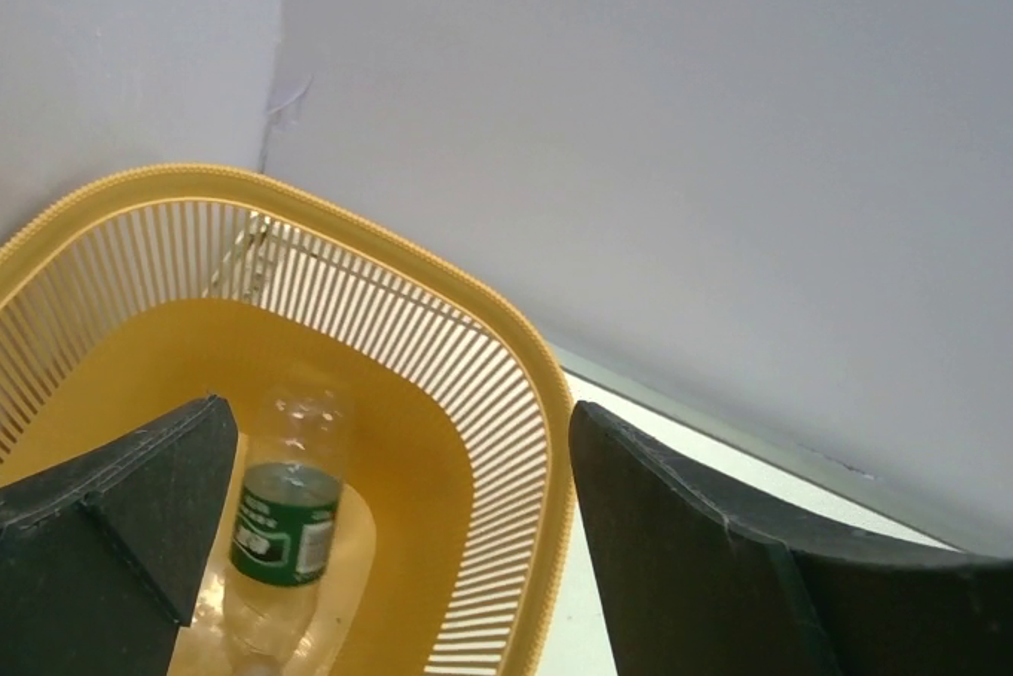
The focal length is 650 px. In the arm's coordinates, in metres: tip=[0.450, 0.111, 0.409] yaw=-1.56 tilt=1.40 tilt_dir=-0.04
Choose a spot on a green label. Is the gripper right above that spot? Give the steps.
Green label: at (281, 541)
Where the gripper would land: (284, 591)
Offset right in the image ≈ -0.007 m
Offset up in the image ≈ 0.025 m
Image right, in the arm's axes = (cos(yaw), sin(yaw)) = (cos(-1.56), sin(-1.56)) = (0.011, -1.000)
Image up, in the arm's axes = (-sin(yaw), cos(yaw)) = (1.000, 0.011)
Move = offset right × image right + offset up × image up = -0.007 × (0.011, -1.000) + 0.025 × (1.000, 0.011) = (0.025, 0.007) m
Target = tip + move = (0.450, 0.111) + (0.025, 0.007) = (0.475, 0.118) m
Length of the move = √(0.025² + 0.007²) = 0.026 m
Lined up (within 0.02 m)? 0.026 ≥ 0.02, so no
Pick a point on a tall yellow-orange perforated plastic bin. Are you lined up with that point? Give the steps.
Tall yellow-orange perforated plastic bin: at (194, 277)
Where the gripper would land: (284, 591)
Offset right in the image ≈ -0.075 m
Offset up in the image ≈ 0.138 m
Image right, in the arm's axes = (cos(yaw), sin(yaw)) = (cos(-1.56), sin(-1.56)) = (0.011, -1.000)
Image up, in the arm's axes = (-sin(yaw), cos(yaw)) = (1.000, 0.011)
Move = offset right × image right + offset up × image up = -0.075 × (0.011, -1.000) + 0.138 × (1.000, 0.011) = (0.137, 0.077) m
Target = tip + move = (0.450, 0.111) + (0.137, 0.077) = (0.587, 0.188) m
Length of the move = √(0.137² + 0.077²) = 0.157 m
Lined up (within 0.02 m)? 0.157 ≥ 0.02, so no
